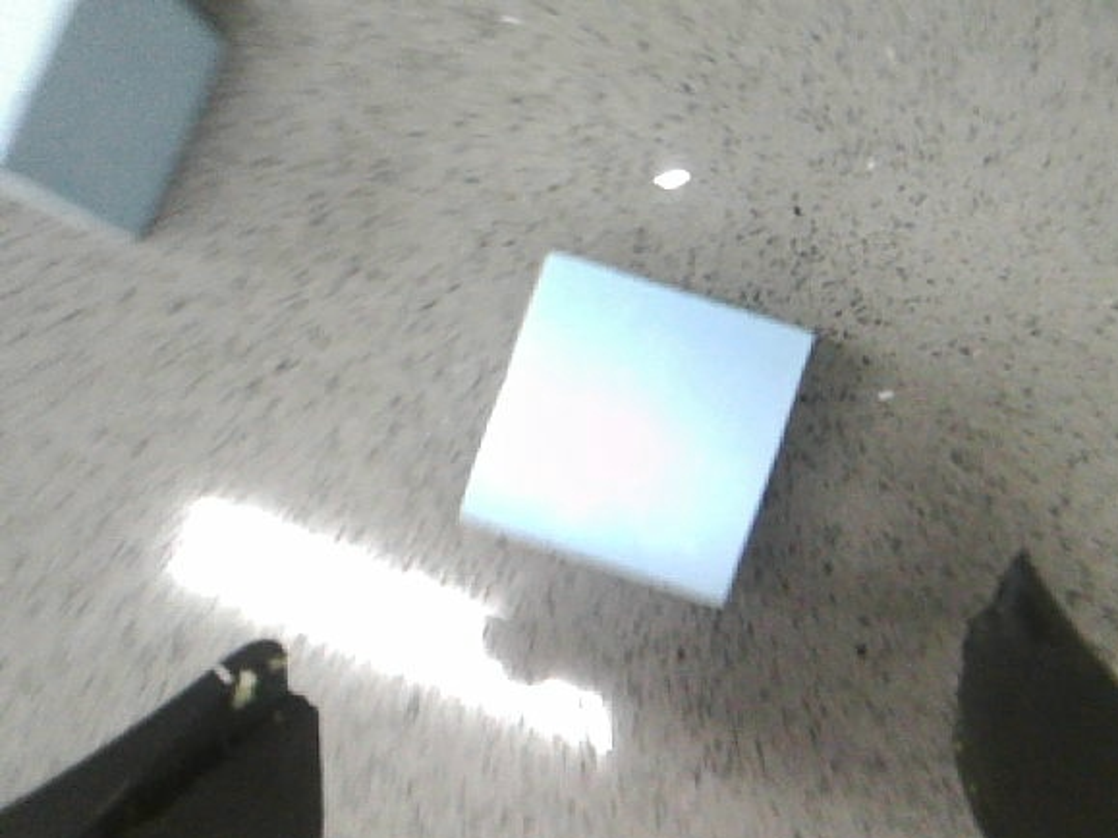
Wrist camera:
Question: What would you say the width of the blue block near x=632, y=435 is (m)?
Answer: 0.057 m.

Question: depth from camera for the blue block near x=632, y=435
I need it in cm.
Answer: 19.2 cm.

